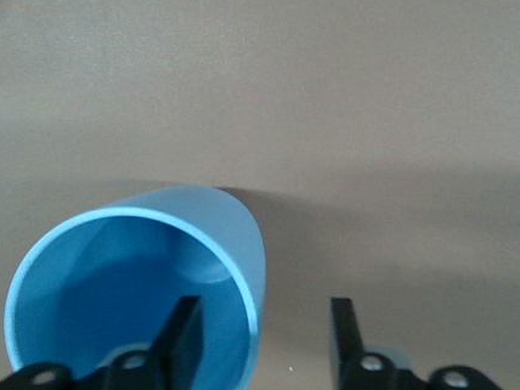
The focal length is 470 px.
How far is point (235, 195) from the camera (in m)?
0.25
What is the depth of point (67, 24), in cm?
23.9
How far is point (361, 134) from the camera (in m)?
0.24
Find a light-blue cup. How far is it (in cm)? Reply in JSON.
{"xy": [97, 286], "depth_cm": 18.5}
